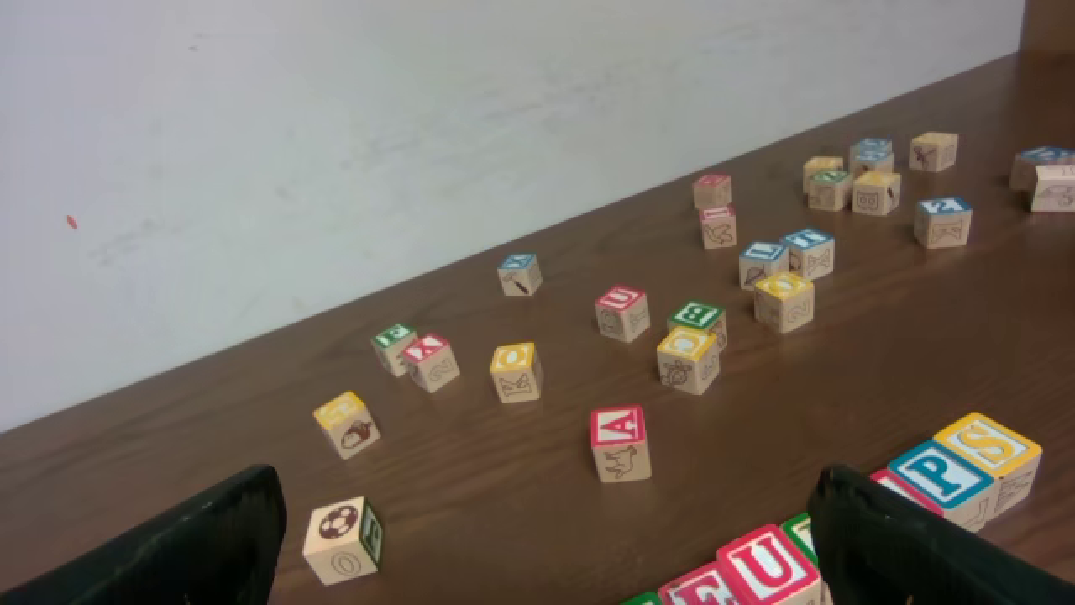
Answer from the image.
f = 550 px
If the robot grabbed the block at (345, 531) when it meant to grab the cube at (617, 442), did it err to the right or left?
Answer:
left
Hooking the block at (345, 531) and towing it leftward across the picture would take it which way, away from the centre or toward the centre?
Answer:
away from the centre
